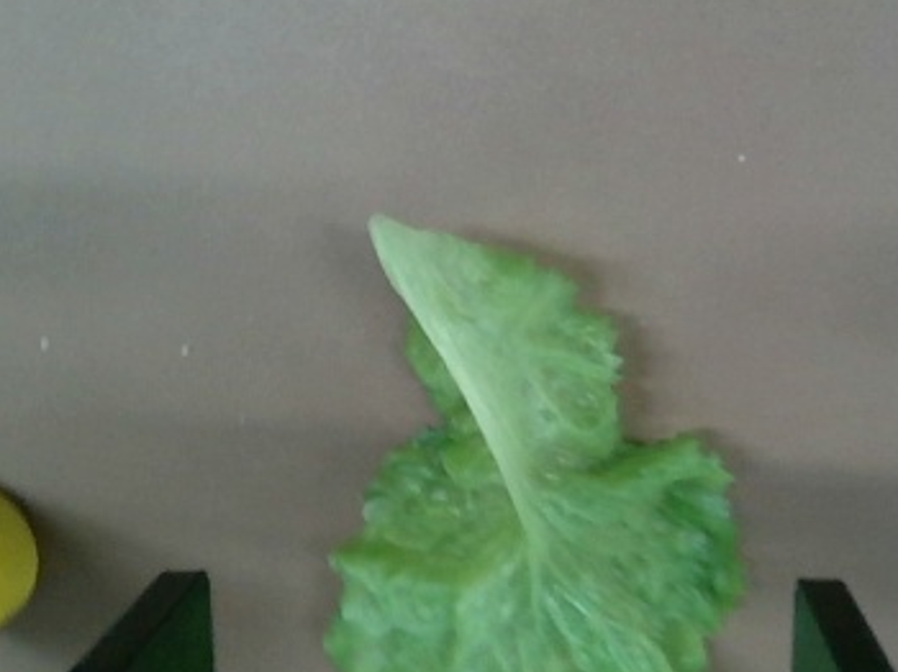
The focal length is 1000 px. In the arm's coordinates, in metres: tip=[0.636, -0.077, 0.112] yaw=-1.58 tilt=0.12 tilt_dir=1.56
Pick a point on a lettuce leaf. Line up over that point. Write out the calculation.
Lettuce leaf: at (545, 578)
Going straight down, the gripper lands at: (571, 431)
Error right in the picture: about -0.008 m
Error up in the picture: about -0.040 m
Picture right, in the arm's axes = (cos(yaw), sin(yaw)) = (cos(-1.58), sin(-1.58)) = (-0.009, -1.000)
Picture up, in the arm's axes = (-sin(yaw), cos(yaw)) = (1.000, -0.009)
Move = error right * picture right + error up * picture up = -0.008 * (-0.009, -1.000) + (-0.040) * (1.000, -0.009) = (-0.040, 0.008) m
Goal = tip + move = (0.636, -0.077) + (-0.040, 0.008) = (0.596, -0.069) m
Distance to move = sqrt((-0.040)^2 + 0.008^2) = 0.041 m
Lined up to begin with (within 0.02 m)? 0.041 >= 0.02, so no
